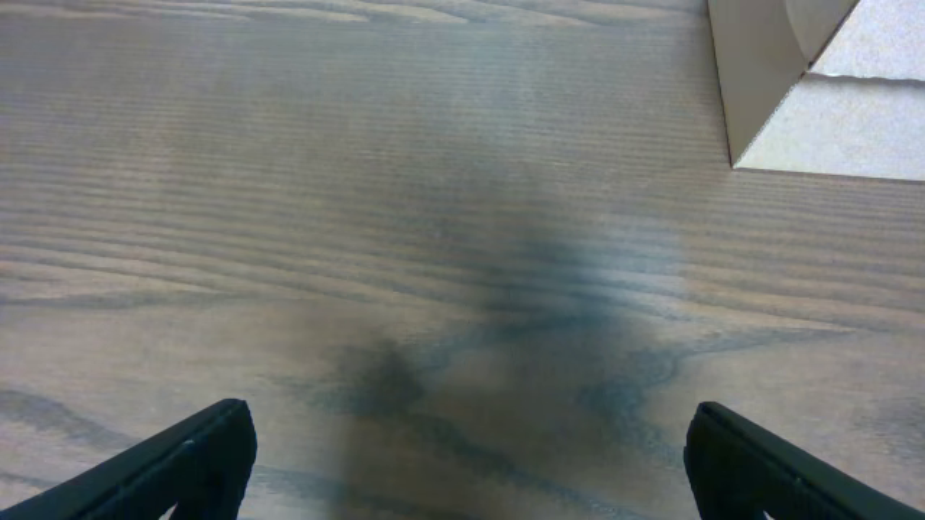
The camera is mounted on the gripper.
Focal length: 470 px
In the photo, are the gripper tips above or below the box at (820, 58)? below
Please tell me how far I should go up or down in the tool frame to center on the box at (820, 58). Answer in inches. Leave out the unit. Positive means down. -2.5
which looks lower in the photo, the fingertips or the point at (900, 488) the point at (900, 488)
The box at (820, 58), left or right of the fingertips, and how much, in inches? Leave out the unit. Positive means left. -4.9
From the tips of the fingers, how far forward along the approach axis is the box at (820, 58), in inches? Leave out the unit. 4.3
